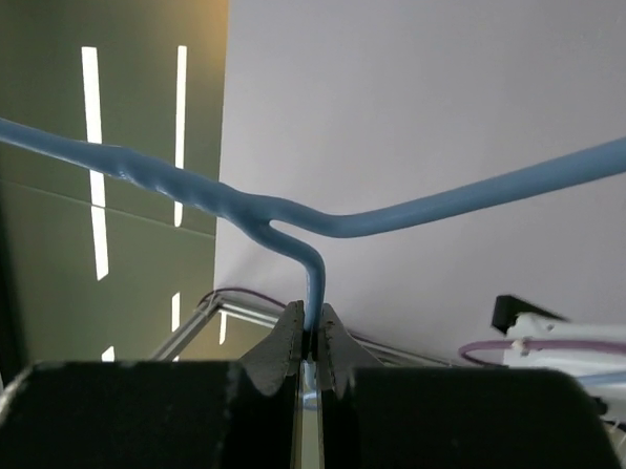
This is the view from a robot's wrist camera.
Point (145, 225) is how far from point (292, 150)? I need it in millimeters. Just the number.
394
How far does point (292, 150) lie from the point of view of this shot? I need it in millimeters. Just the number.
710
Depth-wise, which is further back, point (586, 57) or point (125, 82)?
point (125, 82)
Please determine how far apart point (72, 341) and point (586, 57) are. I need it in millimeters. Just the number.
1275
